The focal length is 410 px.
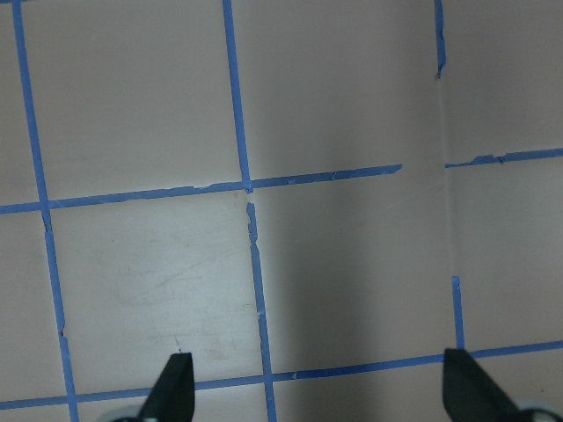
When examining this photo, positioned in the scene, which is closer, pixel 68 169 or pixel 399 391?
pixel 68 169

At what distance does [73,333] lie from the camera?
0.49 m

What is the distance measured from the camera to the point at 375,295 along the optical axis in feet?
1.63

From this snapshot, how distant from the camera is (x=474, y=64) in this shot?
0.48m

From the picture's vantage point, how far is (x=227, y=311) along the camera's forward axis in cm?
49.4

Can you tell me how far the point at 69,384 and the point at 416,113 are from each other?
20.86 inches

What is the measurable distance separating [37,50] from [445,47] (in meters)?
0.47

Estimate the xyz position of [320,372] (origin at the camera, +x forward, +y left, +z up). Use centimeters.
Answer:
(50.2, -4.5, -19.7)

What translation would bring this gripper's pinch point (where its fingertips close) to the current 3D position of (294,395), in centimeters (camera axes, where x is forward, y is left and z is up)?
(34.3, 0.0, -16.8)

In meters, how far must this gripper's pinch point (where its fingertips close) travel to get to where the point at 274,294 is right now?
0.34

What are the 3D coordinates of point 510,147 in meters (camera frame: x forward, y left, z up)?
(0.487, -0.271, 0.078)

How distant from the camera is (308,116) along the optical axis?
47.8 cm

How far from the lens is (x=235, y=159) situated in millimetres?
480

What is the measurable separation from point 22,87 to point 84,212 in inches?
6.25

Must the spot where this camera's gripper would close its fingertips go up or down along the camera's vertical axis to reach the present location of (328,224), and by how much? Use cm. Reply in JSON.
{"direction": "up", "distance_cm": 4.3}

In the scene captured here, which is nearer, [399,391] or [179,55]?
[179,55]

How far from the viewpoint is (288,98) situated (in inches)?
18.75

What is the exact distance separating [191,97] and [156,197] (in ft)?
0.41

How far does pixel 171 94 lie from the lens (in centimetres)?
47.2

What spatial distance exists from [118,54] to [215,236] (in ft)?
0.78

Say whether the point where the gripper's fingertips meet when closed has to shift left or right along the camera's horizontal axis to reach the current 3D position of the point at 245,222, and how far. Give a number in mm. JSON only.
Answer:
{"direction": "left", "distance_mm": 58}

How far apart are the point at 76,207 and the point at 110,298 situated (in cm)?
11.5

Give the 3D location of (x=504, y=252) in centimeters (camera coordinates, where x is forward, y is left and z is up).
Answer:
(49.7, -26.9, -4.9)

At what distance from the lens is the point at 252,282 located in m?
0.49
